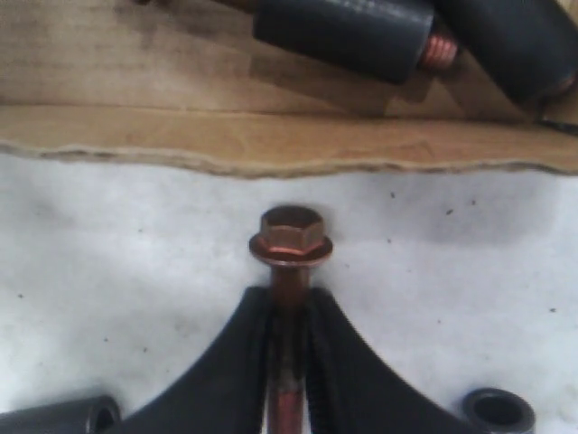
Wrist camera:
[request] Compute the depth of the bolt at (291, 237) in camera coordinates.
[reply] about 10.5 cm
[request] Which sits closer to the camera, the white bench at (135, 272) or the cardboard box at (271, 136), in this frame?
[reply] the cardboard box
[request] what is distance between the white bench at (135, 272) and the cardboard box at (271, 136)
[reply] about 5.7 cm
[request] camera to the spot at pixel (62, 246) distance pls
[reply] about 11.8 cm
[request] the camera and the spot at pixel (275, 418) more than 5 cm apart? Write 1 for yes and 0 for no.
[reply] 1
